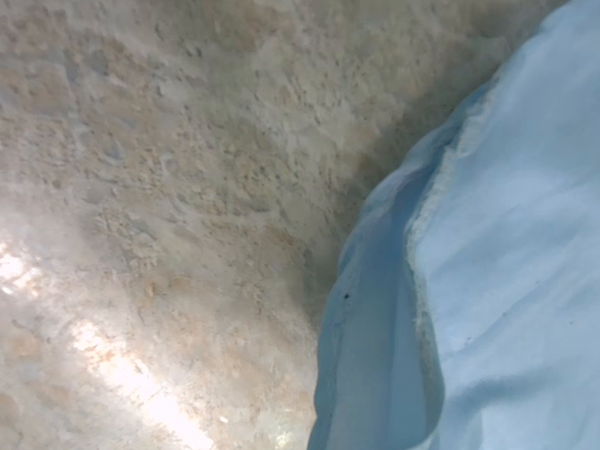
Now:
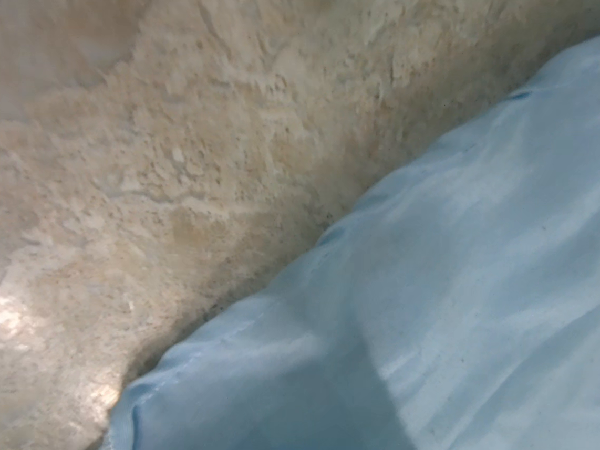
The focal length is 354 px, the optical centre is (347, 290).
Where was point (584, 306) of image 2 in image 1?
out of view
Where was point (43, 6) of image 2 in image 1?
out of view
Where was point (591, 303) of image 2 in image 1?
out of view
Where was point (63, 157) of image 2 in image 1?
out of view
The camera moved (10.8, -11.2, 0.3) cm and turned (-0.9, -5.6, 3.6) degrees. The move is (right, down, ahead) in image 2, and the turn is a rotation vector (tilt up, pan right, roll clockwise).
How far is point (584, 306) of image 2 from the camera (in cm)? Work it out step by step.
In image 1: out of view, so can't triangulate
Depth by eye ≈ 15.2 cm
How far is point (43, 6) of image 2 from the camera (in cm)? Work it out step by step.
In image 1: out of view, so can't triangulate
Depth by eye ≈ 7.5 cm
